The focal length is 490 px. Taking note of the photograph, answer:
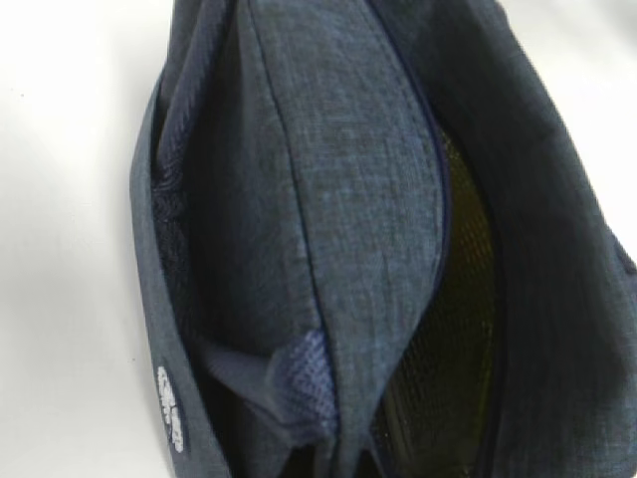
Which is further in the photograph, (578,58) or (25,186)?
(578,58)

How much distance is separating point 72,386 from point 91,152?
15.0 cm

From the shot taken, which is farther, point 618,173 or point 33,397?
point 618,173

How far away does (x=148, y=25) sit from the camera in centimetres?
36.6

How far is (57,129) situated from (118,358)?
158mm

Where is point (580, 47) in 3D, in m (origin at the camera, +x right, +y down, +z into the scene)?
(0.239, -0.160, 0.451)

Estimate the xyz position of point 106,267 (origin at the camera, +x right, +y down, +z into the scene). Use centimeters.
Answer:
(-13.5, 2.8, 31.4)

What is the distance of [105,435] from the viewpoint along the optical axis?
0.29 metres

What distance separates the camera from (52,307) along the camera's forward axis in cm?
30.1

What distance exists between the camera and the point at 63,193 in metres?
0.32

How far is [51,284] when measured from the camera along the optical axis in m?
0.30

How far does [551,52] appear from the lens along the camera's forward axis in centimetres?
44.1

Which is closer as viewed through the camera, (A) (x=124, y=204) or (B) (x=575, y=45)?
(A) (x=124, y=204)

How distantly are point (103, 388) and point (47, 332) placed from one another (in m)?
0.05

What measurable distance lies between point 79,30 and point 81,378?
24.1 centimetres

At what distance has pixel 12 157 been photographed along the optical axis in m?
0.32

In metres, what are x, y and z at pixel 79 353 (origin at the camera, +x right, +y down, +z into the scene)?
(-0.144, 0.078, 0.297)

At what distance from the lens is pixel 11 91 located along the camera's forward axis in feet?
1.09

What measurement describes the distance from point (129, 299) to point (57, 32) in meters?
0.20

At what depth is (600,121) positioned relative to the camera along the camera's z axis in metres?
0.43
